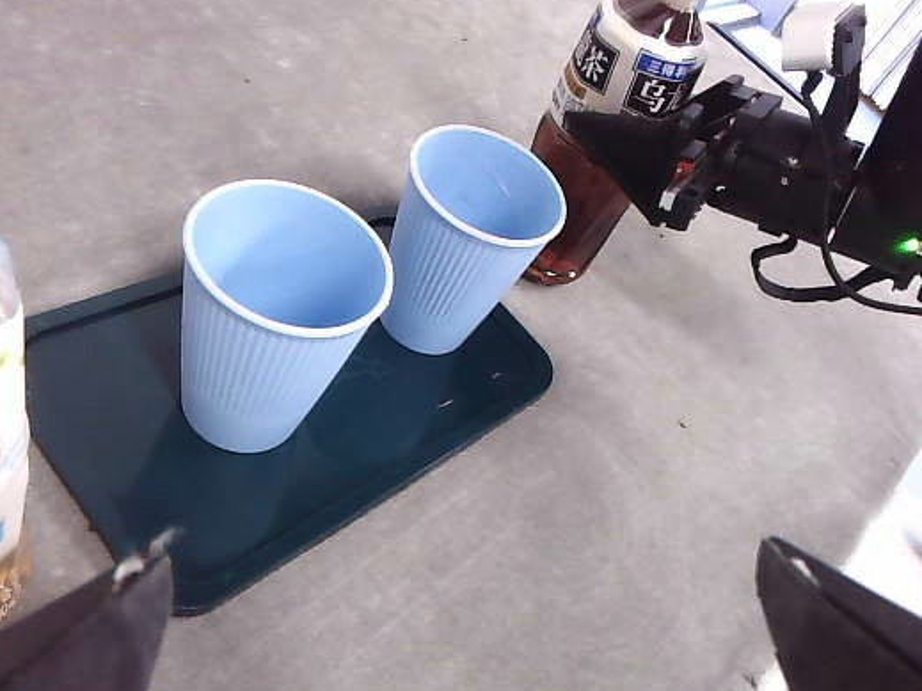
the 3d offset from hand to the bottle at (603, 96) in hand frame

right: 7.3 centimetres / up: 5.8 centimetres / forward: 35.8 centimetres

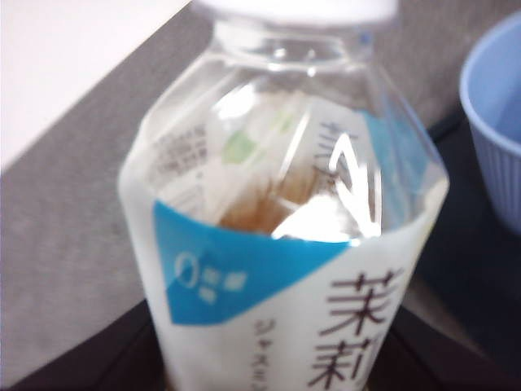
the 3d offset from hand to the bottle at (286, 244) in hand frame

right: 0.2 centimetres / up: 4.5 centimetres / back: 5.7 centimetres

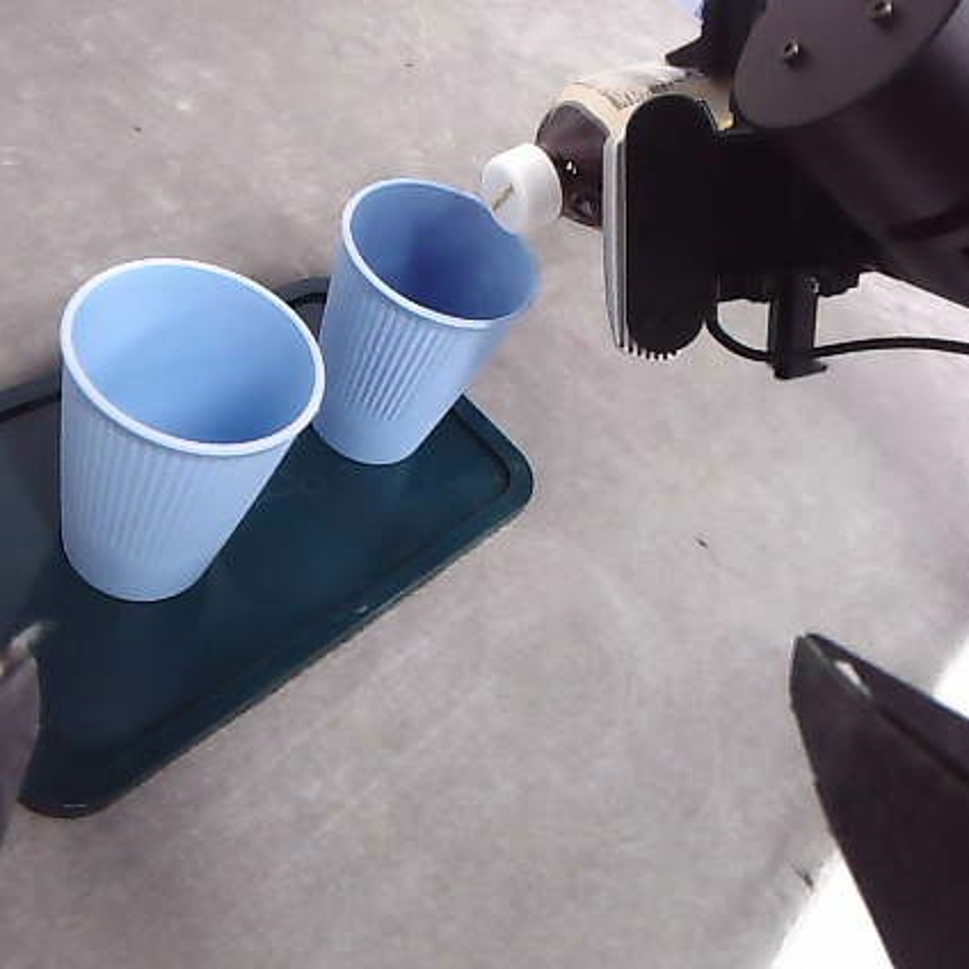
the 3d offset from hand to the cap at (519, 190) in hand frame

right: 3.7 centimetres / up: 1.8 centimetres / forward: 28.2 centimetres

